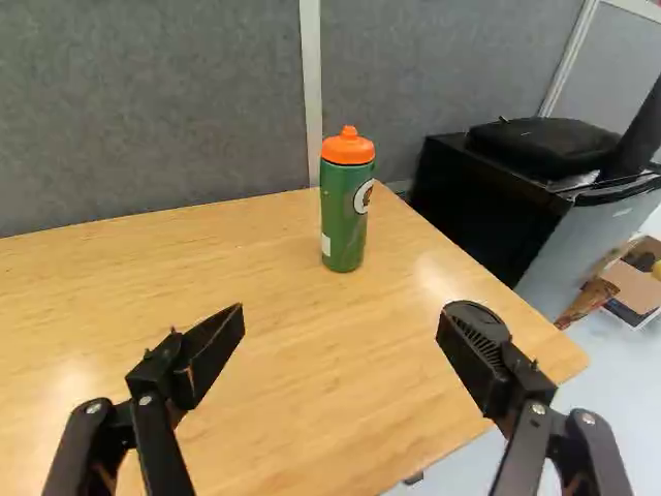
(1) How far from the camera would you say the green bottle at (346, 212) is? In centimetres, please. No need to be exact. Leave out the unit.
Solution: 34
(2) From where this photo was taken, how far away is pixel (268, 183)? In centimetres, please. No need to be exact. Leave out the unit.
Solution: 66
(3) How far apart, point to point, are pixel (260, 432) and the green bottle at (346, 212)? In centimetres, please. No need to be exact. Leave out the unit.
Solution: 27
(4) How far from pixel (418, 123) is pixel (581, 382)? In centimetres, please. No need to be exact. Leave out the unit.
Solution: 117
(5) For this image, is pixel (581, 382) less than 45 cm away from the camera? Return a boolean.
Solution: false
(6) I need to know which of pixel (83, 167) and pixel (418, 123) is farther from the camera.
Solution: pixel (418, 123)
